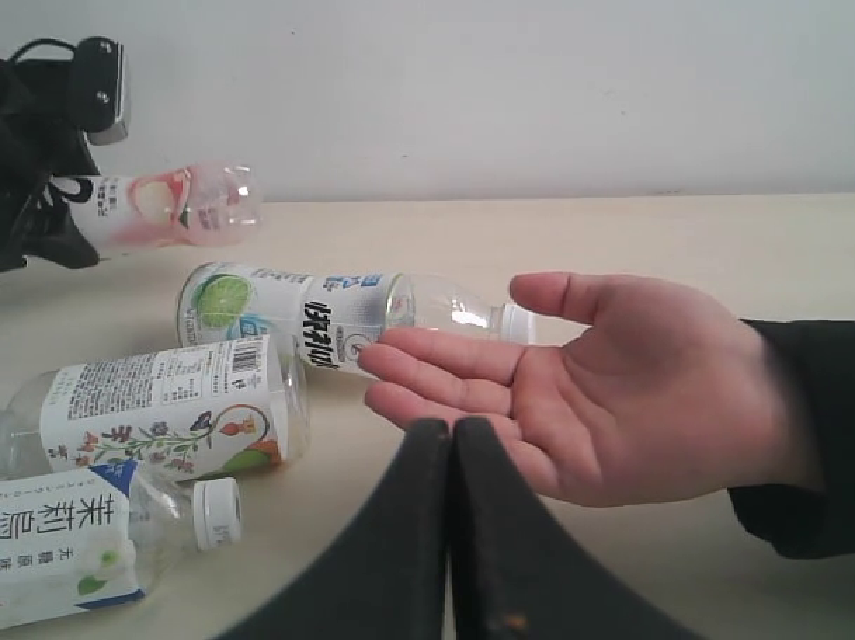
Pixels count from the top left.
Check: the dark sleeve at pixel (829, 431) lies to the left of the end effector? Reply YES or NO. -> NO
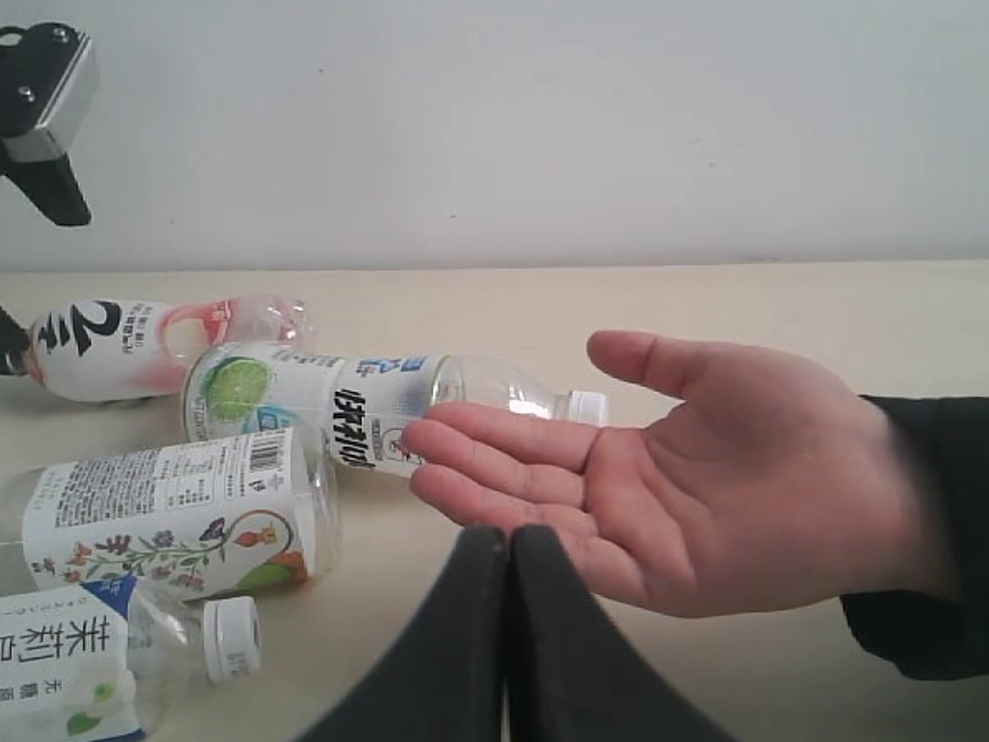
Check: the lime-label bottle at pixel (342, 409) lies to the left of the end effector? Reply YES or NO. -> YES
